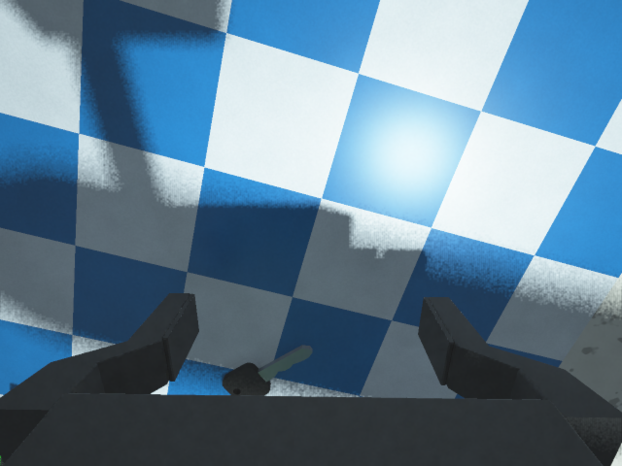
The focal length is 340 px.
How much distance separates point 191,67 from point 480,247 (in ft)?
0.462

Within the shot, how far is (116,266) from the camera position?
15.7 cm

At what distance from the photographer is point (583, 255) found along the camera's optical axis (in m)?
0.156

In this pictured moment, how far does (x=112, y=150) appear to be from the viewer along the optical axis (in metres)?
0.139

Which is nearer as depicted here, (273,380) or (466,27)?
(466,27)

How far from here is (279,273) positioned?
0.159 meters

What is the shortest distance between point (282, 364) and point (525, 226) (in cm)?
13.1

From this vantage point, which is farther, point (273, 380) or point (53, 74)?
point (273, 380)

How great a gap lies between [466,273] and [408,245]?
0.104 feet

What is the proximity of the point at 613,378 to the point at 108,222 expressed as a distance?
0.263 metres

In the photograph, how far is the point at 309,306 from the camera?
0.541 ft

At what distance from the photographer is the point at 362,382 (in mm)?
182

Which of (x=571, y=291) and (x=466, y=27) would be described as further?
(x=571, y=291)

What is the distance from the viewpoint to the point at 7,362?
0.177 m

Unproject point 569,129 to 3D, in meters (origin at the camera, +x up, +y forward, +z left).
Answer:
(0.041, 0.136, -0.102)

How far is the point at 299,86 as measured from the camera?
130 mm

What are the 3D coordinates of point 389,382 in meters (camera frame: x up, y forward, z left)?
(-0.079, 0.182, -0.041)
